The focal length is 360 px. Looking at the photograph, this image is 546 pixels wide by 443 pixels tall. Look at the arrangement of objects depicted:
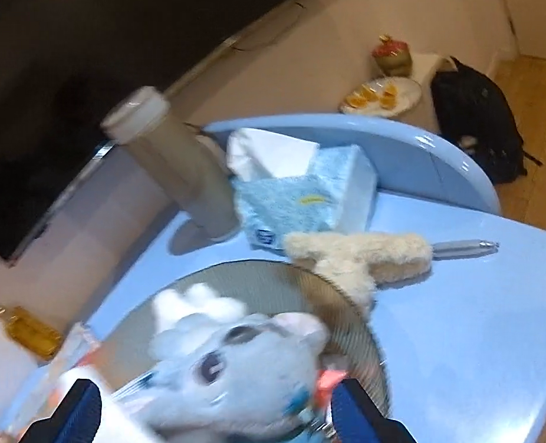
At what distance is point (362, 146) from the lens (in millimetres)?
360

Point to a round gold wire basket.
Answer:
(357, 317)

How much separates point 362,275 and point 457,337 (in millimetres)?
91

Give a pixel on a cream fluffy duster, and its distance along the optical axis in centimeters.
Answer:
(362,254), 28.5 centimeters

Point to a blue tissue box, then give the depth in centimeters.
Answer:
(303, 199), 34.5 centimeters

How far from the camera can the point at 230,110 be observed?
665 millimetres

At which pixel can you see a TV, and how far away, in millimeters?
[32,17], 334 millimeters

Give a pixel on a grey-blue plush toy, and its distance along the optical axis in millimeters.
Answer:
(244, 376), 173 millimeters

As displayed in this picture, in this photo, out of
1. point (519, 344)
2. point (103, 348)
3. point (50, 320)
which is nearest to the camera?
point (519, 344)

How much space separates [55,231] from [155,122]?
0.273 metres

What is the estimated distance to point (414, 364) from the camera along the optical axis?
0.240 metres

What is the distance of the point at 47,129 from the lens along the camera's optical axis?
1.241 ft

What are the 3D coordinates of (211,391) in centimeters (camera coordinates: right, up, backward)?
(-3.0, -8.8, -17.1)

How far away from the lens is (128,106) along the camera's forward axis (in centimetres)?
35.0

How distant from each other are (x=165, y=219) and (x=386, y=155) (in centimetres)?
38.0

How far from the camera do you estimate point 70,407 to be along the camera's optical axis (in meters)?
0.076

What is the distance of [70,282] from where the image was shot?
0.517 meters

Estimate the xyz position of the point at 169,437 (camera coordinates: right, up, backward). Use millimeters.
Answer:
(-54, -116, -166)

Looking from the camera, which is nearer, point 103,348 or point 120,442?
point 120,442

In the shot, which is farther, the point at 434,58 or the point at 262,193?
the point at 434,58

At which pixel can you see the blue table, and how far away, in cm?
(492, 317), 23.5 cm

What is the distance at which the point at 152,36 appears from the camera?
1.457 ft

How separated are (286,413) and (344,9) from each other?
3.123ft
